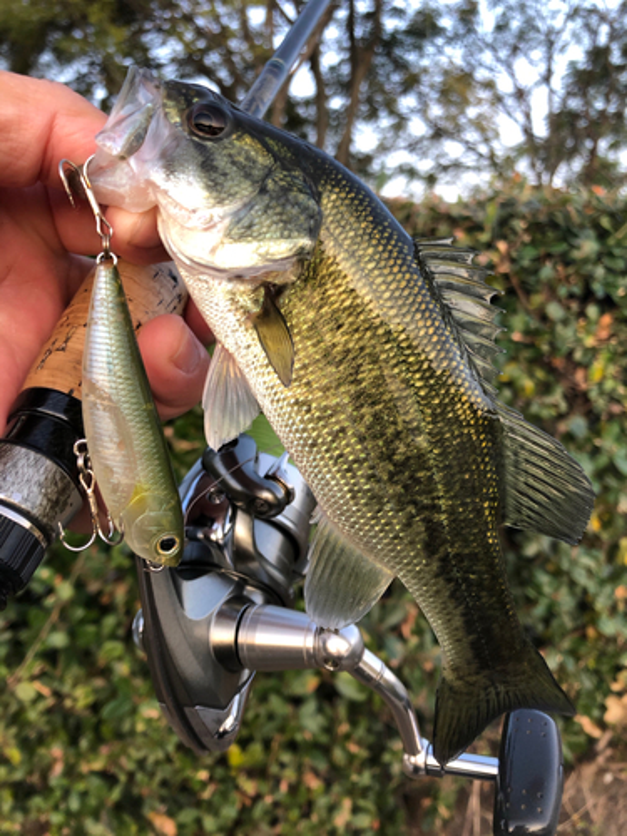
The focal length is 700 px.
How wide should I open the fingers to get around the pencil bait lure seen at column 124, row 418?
Around 1.5 centimetres across.
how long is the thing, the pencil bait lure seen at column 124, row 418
It measures roughly 8.9 centimetres.
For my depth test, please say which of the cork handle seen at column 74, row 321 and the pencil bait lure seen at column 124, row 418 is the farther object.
The cork handle, it's more distant.
